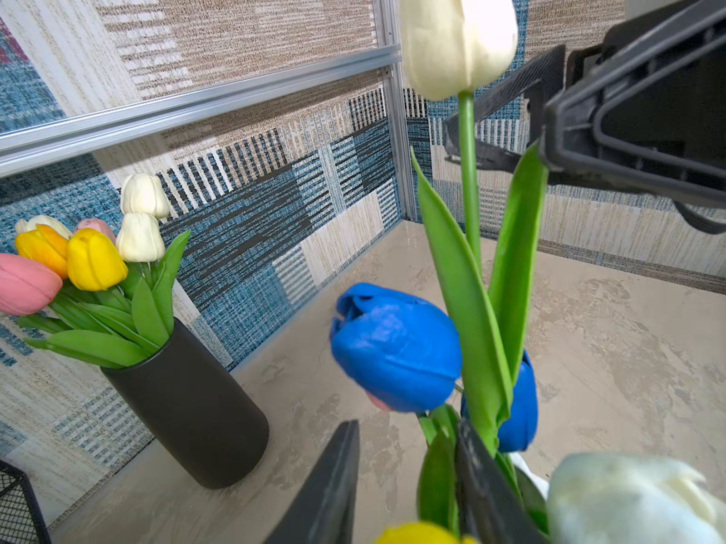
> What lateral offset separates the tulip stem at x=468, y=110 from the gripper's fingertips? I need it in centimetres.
2.3cm right
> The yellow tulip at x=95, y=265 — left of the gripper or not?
yes
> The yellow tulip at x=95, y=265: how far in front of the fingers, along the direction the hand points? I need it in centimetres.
15.3cm
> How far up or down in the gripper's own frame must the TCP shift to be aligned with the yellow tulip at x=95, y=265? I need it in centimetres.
2.0cm down
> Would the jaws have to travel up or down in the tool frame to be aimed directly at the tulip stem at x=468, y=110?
up
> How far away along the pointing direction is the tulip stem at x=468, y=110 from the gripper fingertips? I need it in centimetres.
5.3cm
